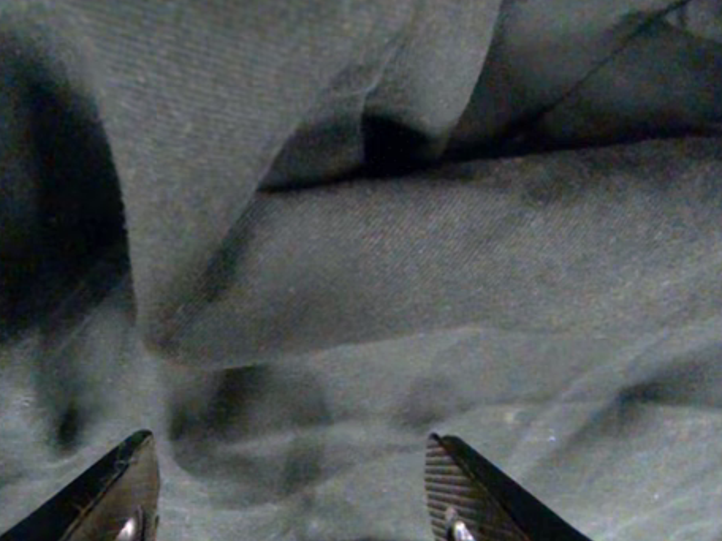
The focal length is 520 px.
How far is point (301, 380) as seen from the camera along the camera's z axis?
0.444 ft

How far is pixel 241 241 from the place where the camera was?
98mm

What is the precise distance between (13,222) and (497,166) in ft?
0.316

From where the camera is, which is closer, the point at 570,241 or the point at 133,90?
the point at 133,90

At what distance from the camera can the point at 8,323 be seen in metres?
0.097

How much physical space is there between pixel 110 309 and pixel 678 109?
5.47 inches

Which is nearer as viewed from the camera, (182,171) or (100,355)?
(182,171)

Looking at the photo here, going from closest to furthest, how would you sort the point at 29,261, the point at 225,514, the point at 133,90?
the point at 133,90, the point at 29,261, the point at 225,514

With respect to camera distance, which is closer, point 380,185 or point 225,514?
point 380,185

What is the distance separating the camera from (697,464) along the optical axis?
0.170 m

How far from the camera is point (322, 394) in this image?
137 mm

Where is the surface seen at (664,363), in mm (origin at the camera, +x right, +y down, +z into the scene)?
(85, 26, 154)

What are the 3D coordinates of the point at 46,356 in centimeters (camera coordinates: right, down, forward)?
(-7.0, 1.9, 10.7)

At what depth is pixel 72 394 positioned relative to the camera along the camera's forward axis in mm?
116

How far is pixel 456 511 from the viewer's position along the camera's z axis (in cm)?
8.3

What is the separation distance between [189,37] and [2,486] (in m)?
0.123

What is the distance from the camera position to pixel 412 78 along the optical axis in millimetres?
92

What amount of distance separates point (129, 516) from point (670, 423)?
155 millimetres

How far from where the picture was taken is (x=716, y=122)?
0.128 m

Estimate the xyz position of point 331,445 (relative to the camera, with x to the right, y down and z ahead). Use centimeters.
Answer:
(-0.9, 4.9, 14.4)

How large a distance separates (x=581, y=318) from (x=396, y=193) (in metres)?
0.055

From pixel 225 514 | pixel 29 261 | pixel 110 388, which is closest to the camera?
pixel 29 261

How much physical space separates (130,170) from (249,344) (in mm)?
44
